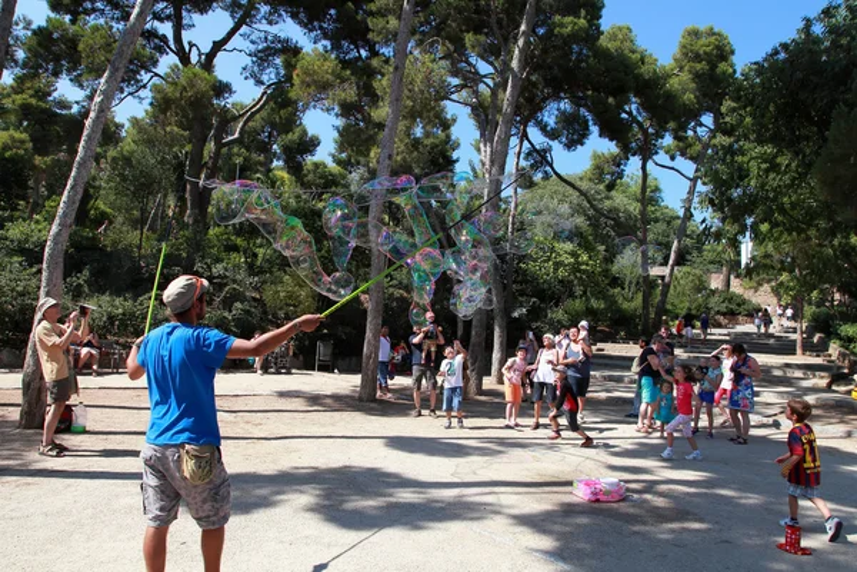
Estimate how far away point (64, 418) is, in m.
8.086
